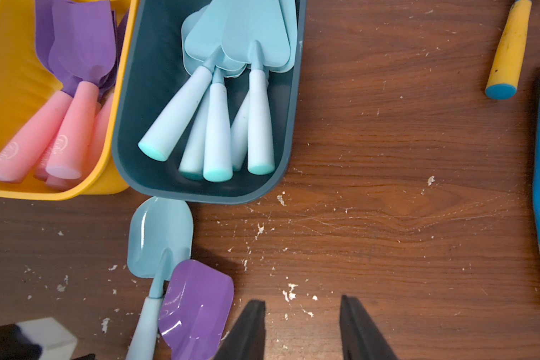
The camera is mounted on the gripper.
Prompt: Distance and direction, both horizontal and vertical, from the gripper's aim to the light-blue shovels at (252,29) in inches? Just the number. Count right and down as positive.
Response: [-2.0, -4.2]

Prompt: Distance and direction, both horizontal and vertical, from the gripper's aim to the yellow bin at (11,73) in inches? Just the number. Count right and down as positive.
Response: [-12.8, -2.5]

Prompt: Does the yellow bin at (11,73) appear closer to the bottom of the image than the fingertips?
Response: no

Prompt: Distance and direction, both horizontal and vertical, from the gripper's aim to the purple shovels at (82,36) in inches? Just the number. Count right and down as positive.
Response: [-9.9, -3.9]

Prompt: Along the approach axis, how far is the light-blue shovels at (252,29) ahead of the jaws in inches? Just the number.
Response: 9.8

